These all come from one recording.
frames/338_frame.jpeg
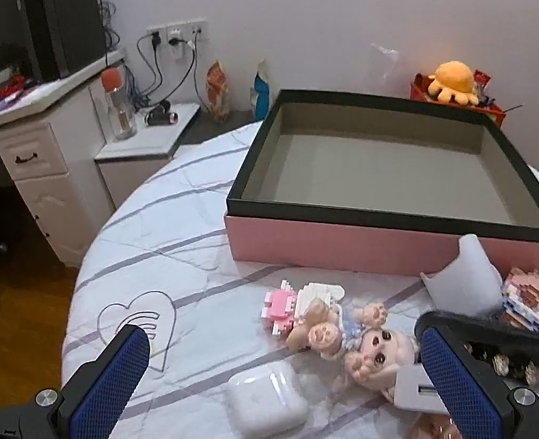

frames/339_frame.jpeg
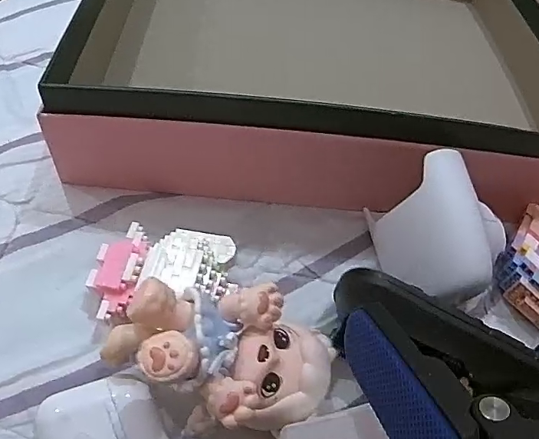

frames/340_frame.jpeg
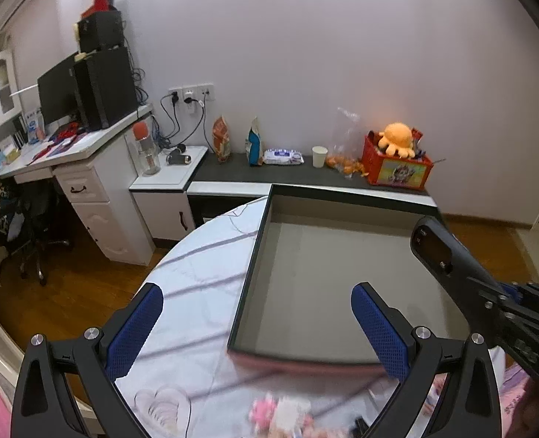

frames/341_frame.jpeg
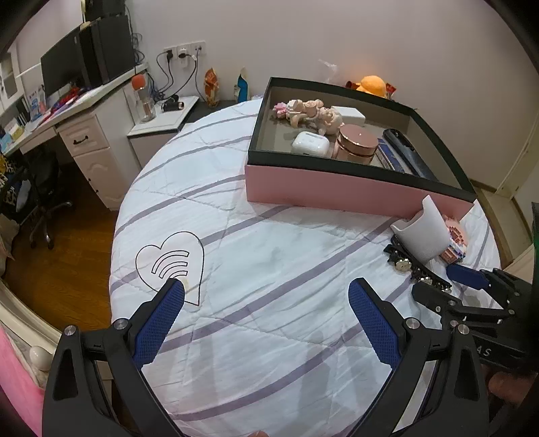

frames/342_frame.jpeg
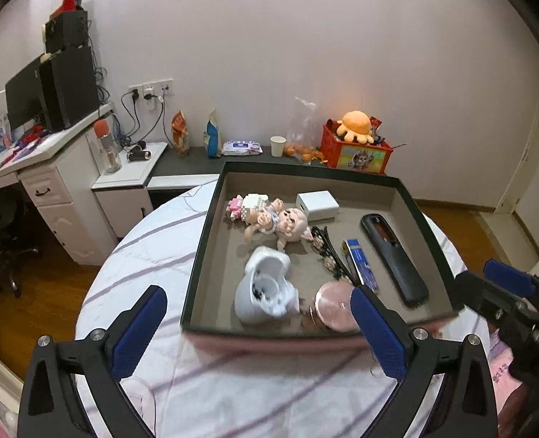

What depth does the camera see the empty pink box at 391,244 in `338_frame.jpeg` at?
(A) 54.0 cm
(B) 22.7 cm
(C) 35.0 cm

B

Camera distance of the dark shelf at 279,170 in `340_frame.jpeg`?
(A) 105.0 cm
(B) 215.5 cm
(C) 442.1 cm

A

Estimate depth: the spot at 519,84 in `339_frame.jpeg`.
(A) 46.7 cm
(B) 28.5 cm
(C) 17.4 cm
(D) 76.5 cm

B

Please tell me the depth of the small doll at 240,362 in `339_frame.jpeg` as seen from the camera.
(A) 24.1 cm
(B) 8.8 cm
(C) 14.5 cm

C

